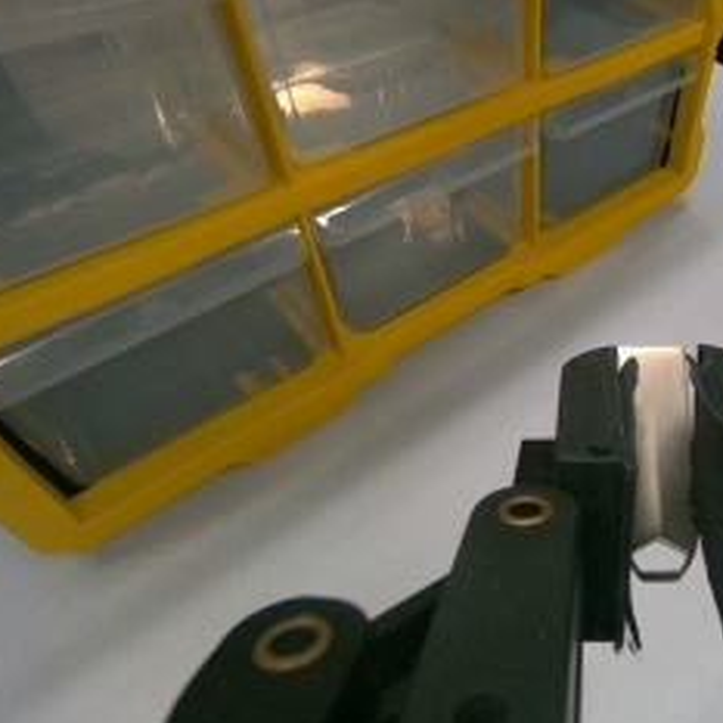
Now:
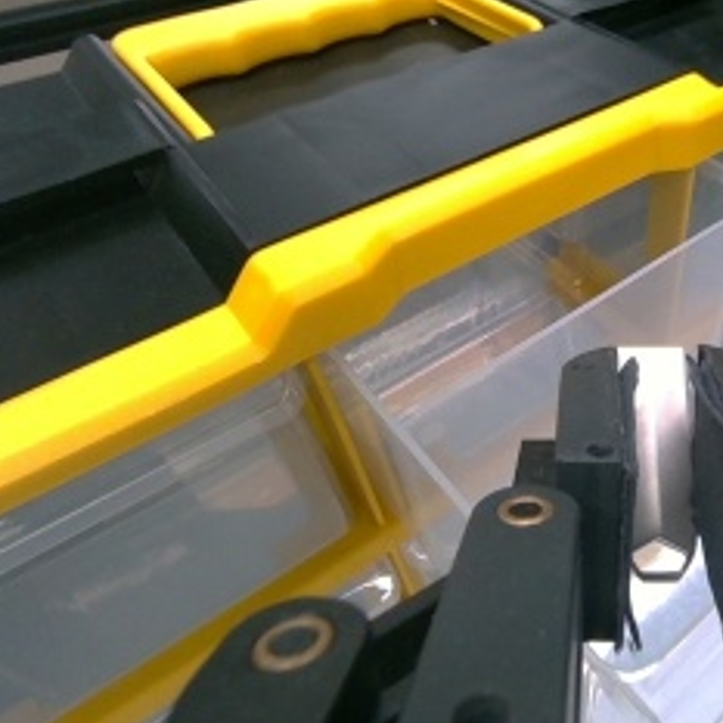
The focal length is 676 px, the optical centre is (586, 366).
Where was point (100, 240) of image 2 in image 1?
out of view
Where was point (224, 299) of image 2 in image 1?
out of view
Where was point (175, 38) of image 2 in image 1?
out of view
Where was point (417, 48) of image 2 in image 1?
out of view
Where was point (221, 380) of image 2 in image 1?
out of view
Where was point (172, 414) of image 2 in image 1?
out of view
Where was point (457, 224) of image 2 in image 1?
out of view
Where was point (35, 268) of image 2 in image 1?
out of view
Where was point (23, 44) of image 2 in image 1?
out of view
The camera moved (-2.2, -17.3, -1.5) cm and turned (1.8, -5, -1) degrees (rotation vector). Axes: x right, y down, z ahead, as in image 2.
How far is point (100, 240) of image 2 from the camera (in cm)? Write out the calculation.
Match in image 1: out of view, so can't triangulate
Depth by eye ≈ 14.8 cm
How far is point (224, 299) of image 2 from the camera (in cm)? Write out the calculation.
Match in image 1: out of view, so can't triangulate
Depth by eye ≈ 13.6 cm
